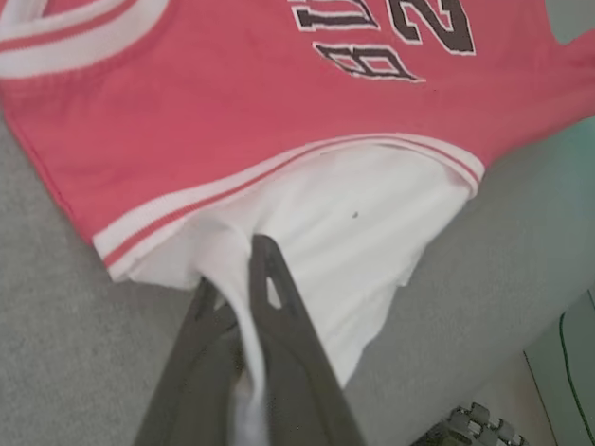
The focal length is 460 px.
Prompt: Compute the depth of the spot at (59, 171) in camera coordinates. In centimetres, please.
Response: 14.9 cm.

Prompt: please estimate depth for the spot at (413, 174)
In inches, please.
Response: 6.6 in.

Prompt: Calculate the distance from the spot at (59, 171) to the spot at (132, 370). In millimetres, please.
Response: 74 mm.

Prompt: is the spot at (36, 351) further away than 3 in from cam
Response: Yep.

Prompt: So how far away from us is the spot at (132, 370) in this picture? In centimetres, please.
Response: 15.9 cm.

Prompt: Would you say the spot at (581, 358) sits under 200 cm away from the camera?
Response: Yep.

